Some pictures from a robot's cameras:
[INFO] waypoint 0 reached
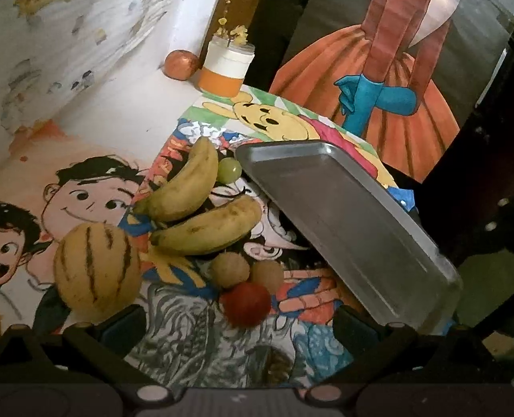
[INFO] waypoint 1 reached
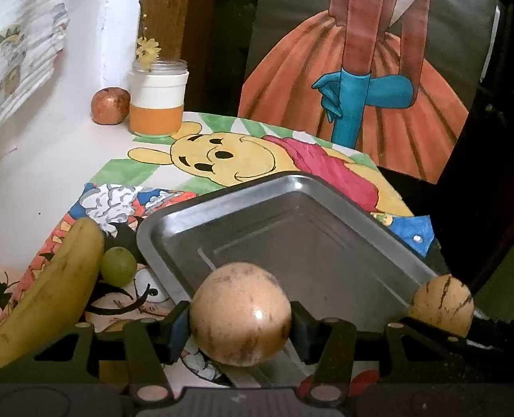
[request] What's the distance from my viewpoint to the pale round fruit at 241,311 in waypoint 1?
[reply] approximately 11.7 centimetres
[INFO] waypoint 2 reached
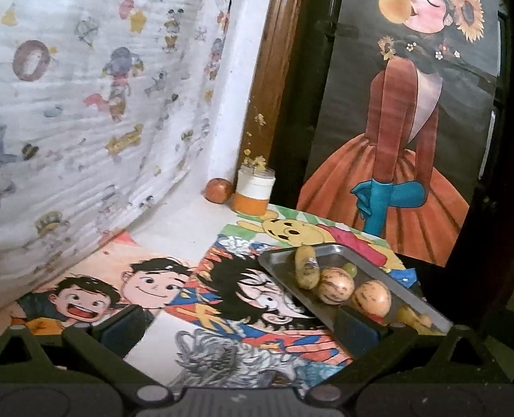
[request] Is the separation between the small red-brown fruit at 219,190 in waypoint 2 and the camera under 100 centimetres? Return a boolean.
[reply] true
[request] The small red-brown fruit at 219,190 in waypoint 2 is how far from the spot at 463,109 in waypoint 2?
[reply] approximately 81.5 centimetres
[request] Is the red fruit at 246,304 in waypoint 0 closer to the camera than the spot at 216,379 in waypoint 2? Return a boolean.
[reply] true
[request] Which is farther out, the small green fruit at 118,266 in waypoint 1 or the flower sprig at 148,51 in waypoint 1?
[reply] the flower sprig
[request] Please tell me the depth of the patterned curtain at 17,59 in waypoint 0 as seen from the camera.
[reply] approximately 13.6 centimetres
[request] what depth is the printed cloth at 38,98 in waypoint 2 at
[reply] approximately 17.5 centimetres
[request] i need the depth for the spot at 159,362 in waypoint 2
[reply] approximately 21.1 centimetres
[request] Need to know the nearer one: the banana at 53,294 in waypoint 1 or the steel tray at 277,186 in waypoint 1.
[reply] the banana
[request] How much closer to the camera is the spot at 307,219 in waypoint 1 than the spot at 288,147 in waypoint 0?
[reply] 11.2 centimetres
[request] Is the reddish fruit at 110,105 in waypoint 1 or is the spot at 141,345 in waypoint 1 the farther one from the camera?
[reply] the reddish fruit at 110,105 in waypoint 1
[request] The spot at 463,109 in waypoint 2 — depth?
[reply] approximately 74.8 centimetres
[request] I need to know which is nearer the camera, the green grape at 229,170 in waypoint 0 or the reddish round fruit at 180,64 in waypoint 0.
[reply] the green grape
